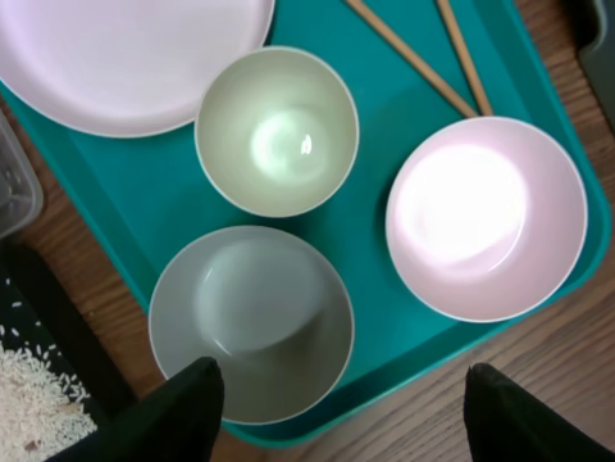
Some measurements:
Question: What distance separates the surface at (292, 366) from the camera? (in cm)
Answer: 27.8

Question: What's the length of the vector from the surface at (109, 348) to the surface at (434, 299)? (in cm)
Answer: 22.7

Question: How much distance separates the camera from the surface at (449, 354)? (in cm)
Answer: 27.6

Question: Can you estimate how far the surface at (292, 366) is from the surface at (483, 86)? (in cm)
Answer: 22.5

